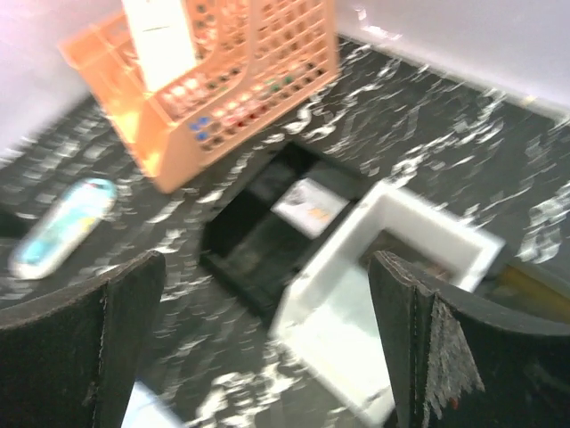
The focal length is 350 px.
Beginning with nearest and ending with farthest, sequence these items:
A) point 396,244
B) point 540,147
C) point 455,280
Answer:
point 455,280 < point 396,244 < point 540,147

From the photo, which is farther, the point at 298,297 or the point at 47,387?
the point at 298,297

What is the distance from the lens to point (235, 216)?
1.275 ft

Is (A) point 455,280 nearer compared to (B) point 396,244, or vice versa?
(A) point 455,280

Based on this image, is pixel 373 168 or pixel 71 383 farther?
pixel 373 168

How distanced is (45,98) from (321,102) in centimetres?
49.5

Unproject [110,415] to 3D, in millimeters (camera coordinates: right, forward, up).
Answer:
(-50, 99, -57)

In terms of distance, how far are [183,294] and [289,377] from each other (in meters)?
0.16

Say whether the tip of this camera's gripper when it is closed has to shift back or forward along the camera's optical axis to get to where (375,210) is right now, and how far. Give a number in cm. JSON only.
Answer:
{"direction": "forward", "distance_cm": 19.9}

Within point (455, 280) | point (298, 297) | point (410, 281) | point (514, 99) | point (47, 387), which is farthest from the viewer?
point (514, 99)

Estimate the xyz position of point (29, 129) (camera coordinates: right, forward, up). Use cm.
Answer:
(-46.1, 62.4, 15.8)

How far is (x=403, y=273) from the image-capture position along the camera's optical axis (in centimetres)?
11.3

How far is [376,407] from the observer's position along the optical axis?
280 mm

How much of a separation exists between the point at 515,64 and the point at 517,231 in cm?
23.3

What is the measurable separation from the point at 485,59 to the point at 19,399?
1.889 ft

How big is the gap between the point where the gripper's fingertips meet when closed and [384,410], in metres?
0.21

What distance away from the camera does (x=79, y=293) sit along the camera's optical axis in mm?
93

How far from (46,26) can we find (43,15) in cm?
1.5

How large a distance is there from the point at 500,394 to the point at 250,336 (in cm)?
33.1

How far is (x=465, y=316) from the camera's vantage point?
0.251 ft

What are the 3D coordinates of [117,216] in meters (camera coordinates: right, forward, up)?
(-0.238, 0.492, 0.002)

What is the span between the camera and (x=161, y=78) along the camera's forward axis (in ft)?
1.67

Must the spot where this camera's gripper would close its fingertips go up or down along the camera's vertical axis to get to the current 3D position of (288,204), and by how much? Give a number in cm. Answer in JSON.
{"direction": "up", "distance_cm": 3.2}

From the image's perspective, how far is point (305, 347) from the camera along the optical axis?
1.043ft

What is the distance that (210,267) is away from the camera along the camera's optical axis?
378mm

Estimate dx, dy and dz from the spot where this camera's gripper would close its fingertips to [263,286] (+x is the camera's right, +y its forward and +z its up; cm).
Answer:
(-1.7, 24.4, -6.1)

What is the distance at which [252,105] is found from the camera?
1.592 ft
